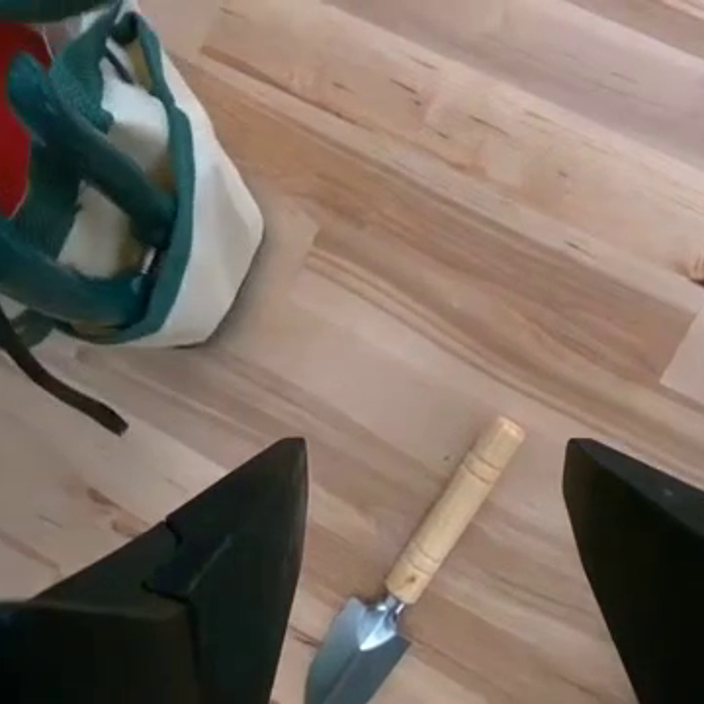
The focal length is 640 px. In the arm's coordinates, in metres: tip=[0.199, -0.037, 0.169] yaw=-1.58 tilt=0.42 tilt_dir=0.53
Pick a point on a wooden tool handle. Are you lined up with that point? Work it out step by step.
Wooden tool handle: pixel (439, 534)
Where the gripper would land: (501, 394)
Offset right in the image ≈ -0.026 m
Offset up in the image ≈ -0.059 m
Image right, in the arm's axes = (cos(yaw), sin(yaw)) = (cos(-1.58), sin(-1.58)) = (-0.009, -1.000)
Image up, in the arm's axes = (-sin(yaw), cos(yaw)) = (1.000, -0.009)
Move = offset right * image right + offset up * image up = -0.026 * (-0.009, -1.000) + (-0.059) * (1.000, -0.009) = (-0.059, 0.027) m
New position = tip + move = (0.199, -0.037) + (-0.059, 0.027) = (0.140, -0.010) m
Distance to move = sqrt((-0.059)^2 + 0.027^2) = 0.065 m
Lined up (within 0.02 m)? 0.065 >= 0.02, so no
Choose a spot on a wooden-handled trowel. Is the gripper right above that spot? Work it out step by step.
Wooden-handled trowel: pixel (364, 646)
Where the gripper would land: (501, 394)
Offset right in the image ≈ -0.059 m
Offset up in the image ≈ -0.113 m
Image right, in the arm's axes = (cos(yaw), sin(yaw)) = (cos(-1.58), sin(-1.58)) = (-0.009, -1.000)
Image up, in the arm's axes = (-sin(yaw), cos(yaw)) = (1.000, -0.009)
Move = offset right * image right + offset up * image up = -0.059 * (-0.009, -1.000) + (-0.113) * (1.000, -0.009) = (-0.112, 0.060) m
New position = tip + move = (0.199, -0.037) + (-0.112, 0.060) = (0.087, 0.023) m
Distance to move = sqrt((-0.112)^2 + 0.060^2) = 0.127 m
Lined up (within 0.02 m)? 0.127 >= 0.02, so no
